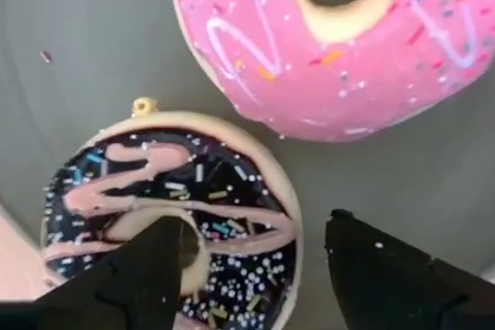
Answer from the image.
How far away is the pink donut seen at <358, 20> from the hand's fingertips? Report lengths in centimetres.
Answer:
Distance is 5.9 centimetres.
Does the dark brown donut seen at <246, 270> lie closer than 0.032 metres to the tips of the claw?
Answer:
yes
